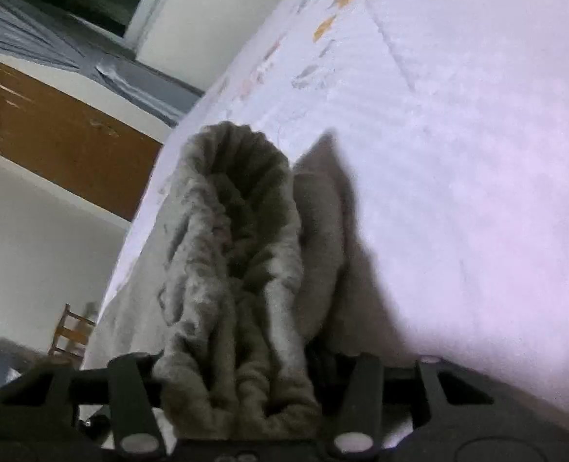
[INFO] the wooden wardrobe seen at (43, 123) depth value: 72.2 in
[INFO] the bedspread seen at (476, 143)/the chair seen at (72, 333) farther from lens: the chair
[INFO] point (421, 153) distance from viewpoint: 6.0 in
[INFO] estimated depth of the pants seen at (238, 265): 5.2 in
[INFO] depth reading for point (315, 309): 5.1 in
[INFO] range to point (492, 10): 5.6 in
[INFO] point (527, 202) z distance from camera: 3.8 in
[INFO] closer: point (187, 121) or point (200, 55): point (187, 121)
